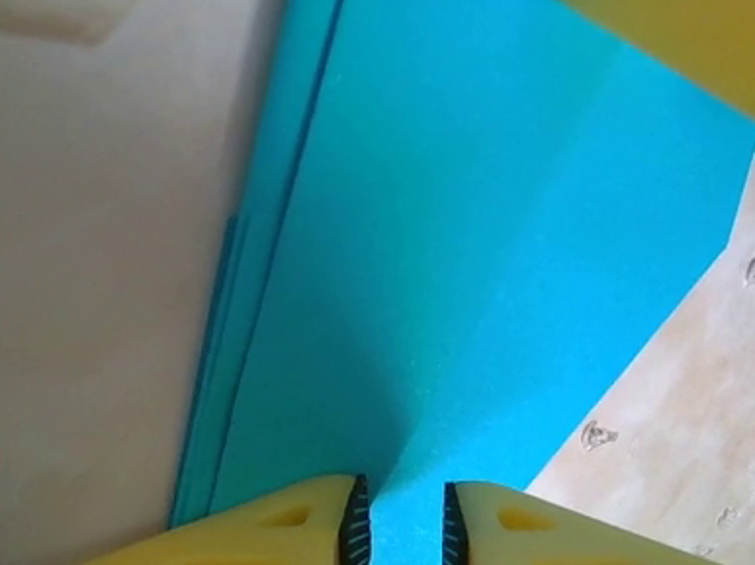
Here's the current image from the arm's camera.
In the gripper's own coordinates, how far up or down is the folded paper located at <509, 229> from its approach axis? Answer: Up by 2.9 cm.
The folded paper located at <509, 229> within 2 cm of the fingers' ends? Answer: No.
